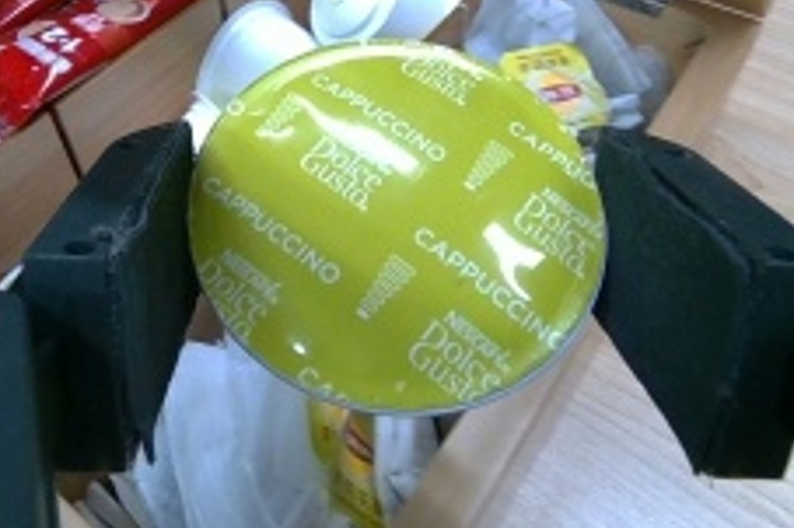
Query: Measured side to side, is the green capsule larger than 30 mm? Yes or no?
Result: Yes.
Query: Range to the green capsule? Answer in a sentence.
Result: The green capsule sits about 83 mm away.
